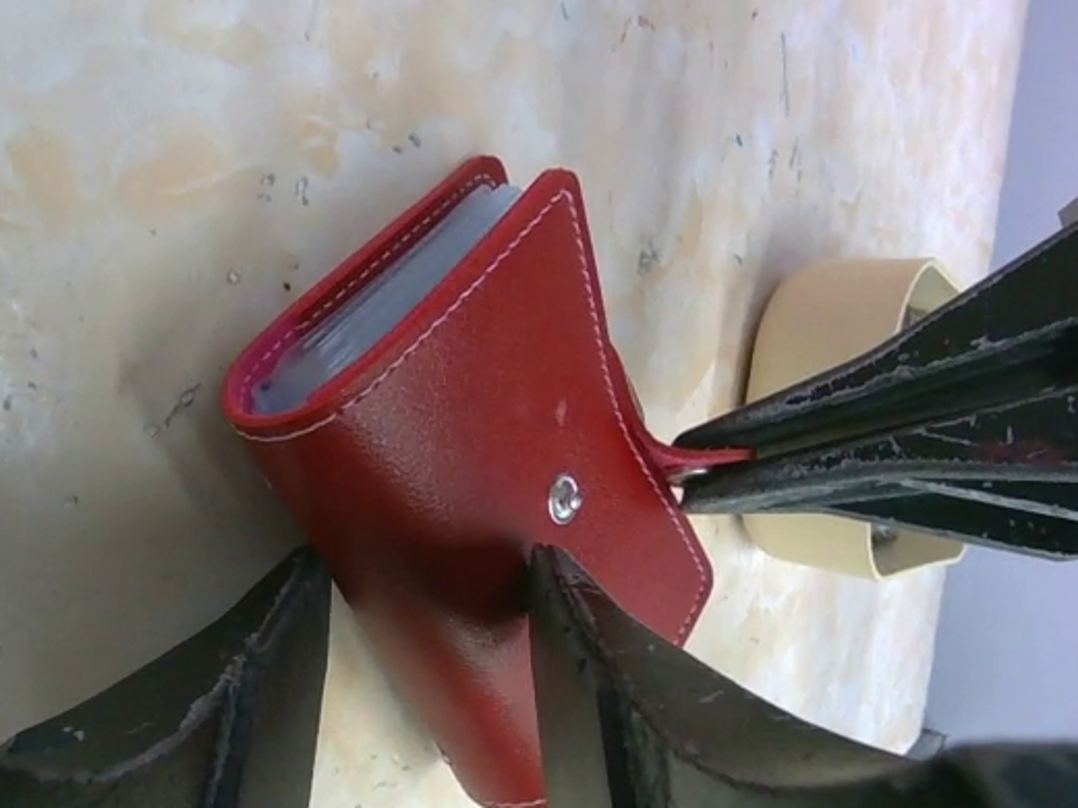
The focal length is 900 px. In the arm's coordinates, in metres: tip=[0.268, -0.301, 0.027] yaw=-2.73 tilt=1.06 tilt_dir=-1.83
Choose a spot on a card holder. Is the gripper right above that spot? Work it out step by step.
Card holder: pixel (442, 427)
Going straight down, the gripper lands at: (422, 563)
Gap right in the picture: about -0.009 m, ignoring height (the point only appears right of the landing spot because of the viewpoint)
Gap up in the picture: about 0.024 m
Picture right, in the arm's axes = (cos(yaw), sin(yaw)) = (cos(-2.73), sin(-2.73)) = (-0.916, -0.400)
Picture up, in the arm's axes = (-sin(yaw), cos(yaw)) = (0.400, -0.916)
Move = gap right * picture right + gap up * picture up = -0.009 * (-0.916, -0.400) + 0.024 * (0.400, -0.916) = (0.018, -0.018) m
Goal = tip + move = (0.268, -0.301) + (0.018, -0.018) = (0.286, -0.319) m
Distance to move = sqrt(0.018^2 + (-0.018)^2) = 0.025 m
Lined up (within 0.02 m)? 0.025 >= 0.02, so no
